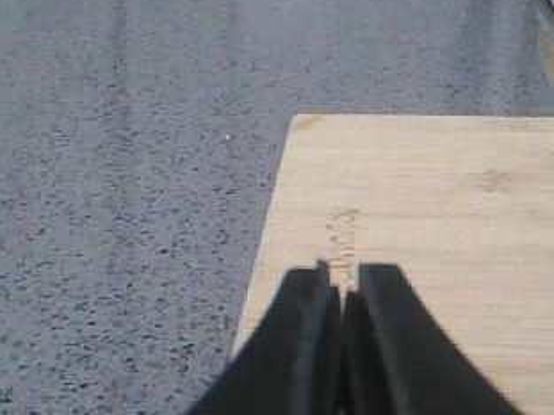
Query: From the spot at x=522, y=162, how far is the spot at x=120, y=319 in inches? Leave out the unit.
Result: 6.3
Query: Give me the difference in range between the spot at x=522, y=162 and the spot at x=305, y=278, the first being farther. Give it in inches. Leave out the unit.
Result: 8.4
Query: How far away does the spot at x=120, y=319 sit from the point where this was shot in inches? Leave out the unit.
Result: 10.9
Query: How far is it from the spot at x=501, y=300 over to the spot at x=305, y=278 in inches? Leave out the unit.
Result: 6.0
